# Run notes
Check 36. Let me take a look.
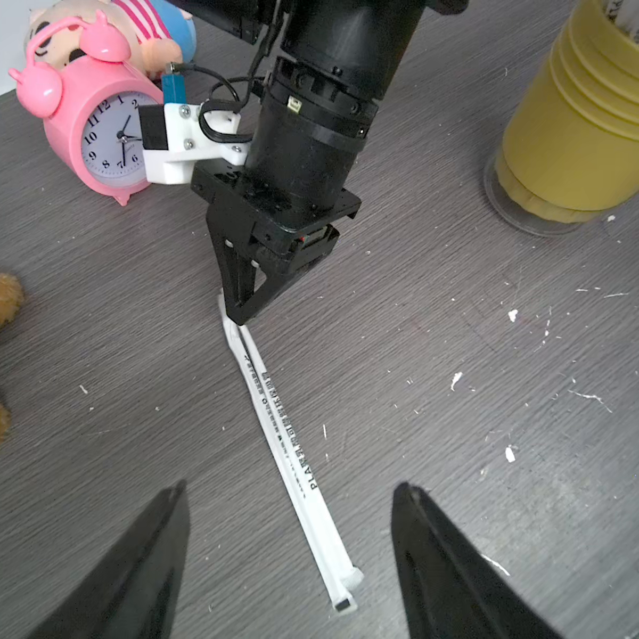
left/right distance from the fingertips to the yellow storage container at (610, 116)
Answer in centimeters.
From here, 20.3 centimeters to the right.

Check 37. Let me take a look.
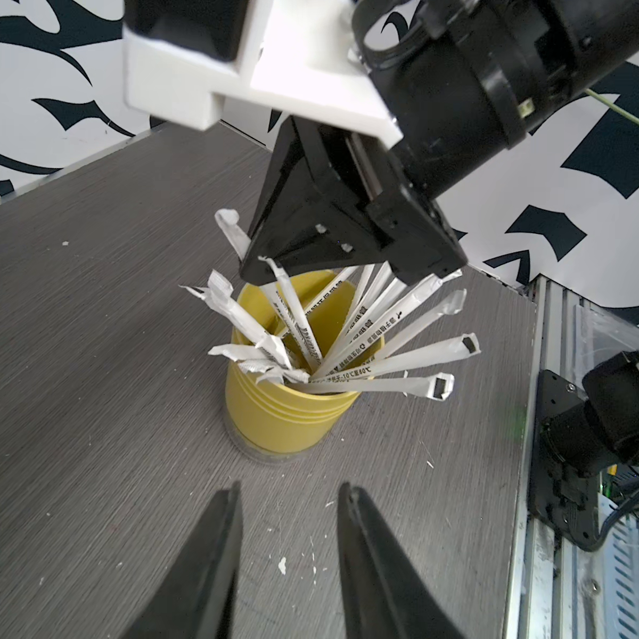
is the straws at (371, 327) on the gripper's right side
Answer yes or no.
yes

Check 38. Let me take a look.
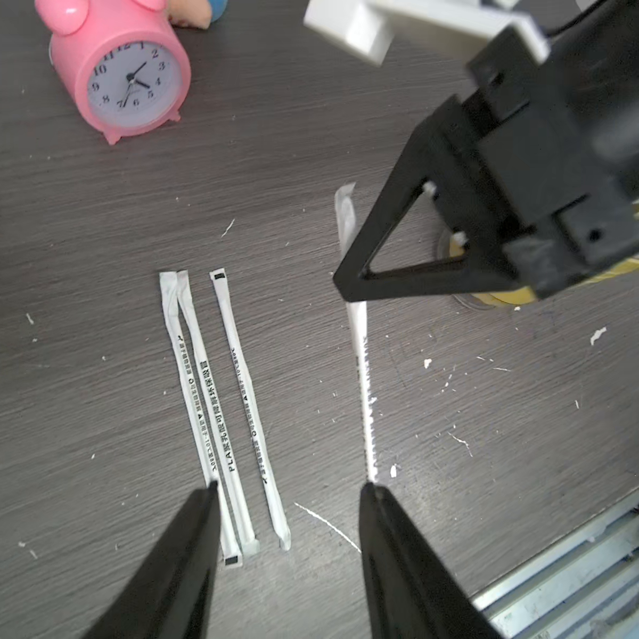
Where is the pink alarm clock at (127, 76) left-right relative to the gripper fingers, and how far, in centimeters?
About 13.3 centimeters to the left.

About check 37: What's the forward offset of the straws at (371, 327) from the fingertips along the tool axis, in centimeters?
16.2 centimeters or so.

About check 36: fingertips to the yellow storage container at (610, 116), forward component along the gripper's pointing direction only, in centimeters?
Estimated 18.5 centimeters.

